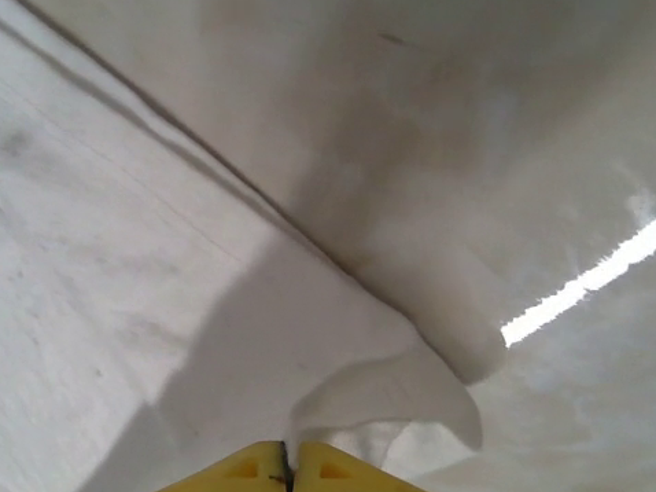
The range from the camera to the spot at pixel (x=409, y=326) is 0.130 meters.
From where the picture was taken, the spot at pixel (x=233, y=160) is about 0.123 meters away.
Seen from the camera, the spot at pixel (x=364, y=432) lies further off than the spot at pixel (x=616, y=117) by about 0.054 meters.
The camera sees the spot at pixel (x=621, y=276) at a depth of 0.103 meters.
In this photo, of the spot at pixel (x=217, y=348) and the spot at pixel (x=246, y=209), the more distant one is the spot at pixel (x=217, y=348).
